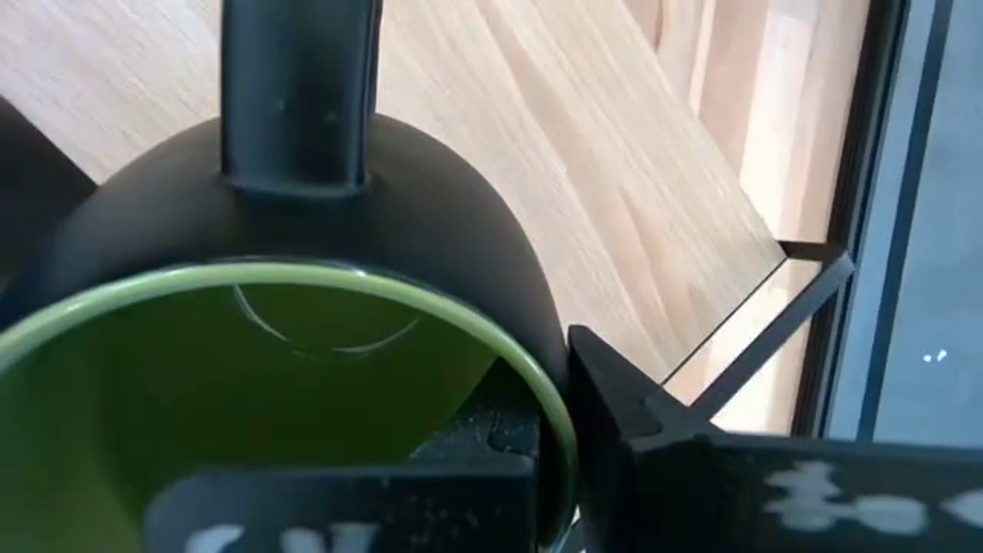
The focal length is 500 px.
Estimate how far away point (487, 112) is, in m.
0.197
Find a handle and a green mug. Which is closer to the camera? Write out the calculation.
Handle: at (300, 92), depth ≈ 6.9 cm
Green mug: at (307, 354), depth ≈ 13.9 cm
Depths: 6.9 < 13.9
Closer: handle
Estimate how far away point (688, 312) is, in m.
0.235
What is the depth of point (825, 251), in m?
0.217
